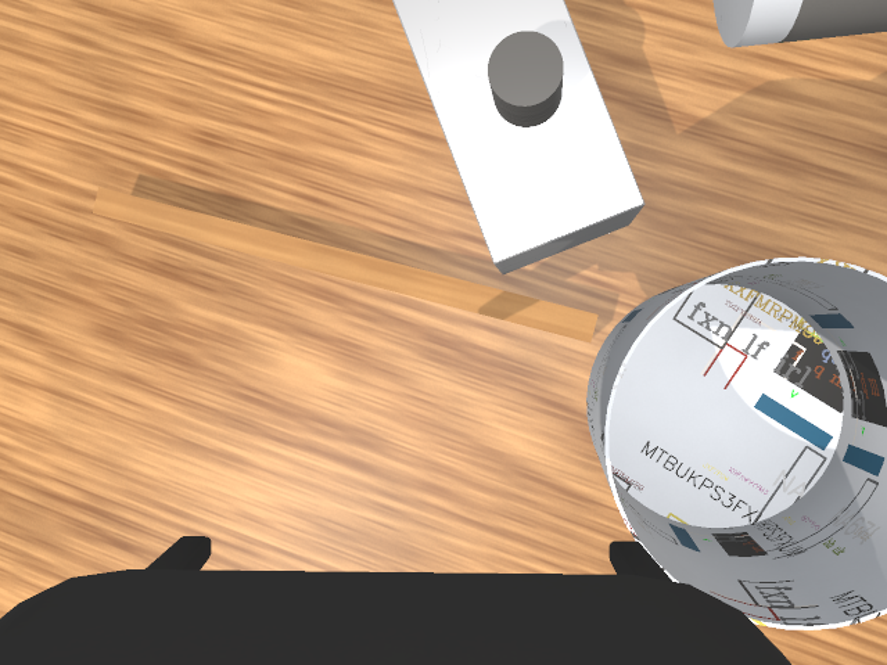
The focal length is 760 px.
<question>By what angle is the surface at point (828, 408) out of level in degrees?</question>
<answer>approximately 0°</answer>
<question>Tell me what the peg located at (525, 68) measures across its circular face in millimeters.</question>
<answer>approximately 23 millimetres</answer>
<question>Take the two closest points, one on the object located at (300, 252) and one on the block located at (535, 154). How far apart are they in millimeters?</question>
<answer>approximately 7 millimetres</answer>
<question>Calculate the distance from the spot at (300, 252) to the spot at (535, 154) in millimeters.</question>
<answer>approximately 99 millimetres</answer>
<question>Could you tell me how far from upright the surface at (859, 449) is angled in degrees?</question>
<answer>approximately 0°</answer>
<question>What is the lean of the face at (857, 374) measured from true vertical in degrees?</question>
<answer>approximately 0°</answer>
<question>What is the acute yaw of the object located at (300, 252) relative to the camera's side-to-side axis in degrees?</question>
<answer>approximately 15°</answer>
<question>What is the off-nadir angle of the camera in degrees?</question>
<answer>approximately 8°</answer>
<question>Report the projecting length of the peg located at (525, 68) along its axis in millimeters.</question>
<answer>approximately 24 millimetres</answer>
